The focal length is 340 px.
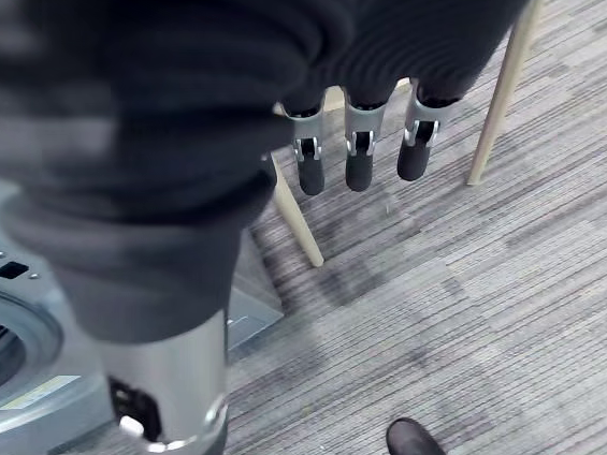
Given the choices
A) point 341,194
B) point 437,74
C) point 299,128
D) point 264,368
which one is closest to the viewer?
point 437,74

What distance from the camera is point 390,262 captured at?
585 mm

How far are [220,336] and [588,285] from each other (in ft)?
2.061

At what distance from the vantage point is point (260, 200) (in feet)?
0.212

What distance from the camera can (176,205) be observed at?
2.16 inches

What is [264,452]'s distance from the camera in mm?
524

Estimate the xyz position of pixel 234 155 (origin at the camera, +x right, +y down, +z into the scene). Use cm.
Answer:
(-1.2, -1.2, 5.7)

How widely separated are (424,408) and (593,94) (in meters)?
0.629

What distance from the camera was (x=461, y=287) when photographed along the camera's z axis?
547 millimetres

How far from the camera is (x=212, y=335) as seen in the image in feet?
0.230

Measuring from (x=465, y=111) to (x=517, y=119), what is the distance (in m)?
0.091

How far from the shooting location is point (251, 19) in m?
0.049

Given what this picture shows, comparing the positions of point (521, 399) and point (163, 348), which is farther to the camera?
point (521, 399)

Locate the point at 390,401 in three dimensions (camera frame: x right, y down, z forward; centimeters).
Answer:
(13.2, 26.5, 51.0)

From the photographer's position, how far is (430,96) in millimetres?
115

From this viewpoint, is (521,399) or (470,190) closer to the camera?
(521,399)

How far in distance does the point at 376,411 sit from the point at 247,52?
564 millimetres

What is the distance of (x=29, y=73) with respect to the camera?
0.043m

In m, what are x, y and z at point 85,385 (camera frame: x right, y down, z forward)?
(-0.266, 0.194, 0.409)

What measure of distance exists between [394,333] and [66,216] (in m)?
0.550

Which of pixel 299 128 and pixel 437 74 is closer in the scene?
pixel 437 74

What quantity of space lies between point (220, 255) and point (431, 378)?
0.540m

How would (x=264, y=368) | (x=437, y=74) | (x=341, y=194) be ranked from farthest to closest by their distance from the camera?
1. (x=341, y=194)
2. (x=264, y=368)
3. (x=437, y=74)
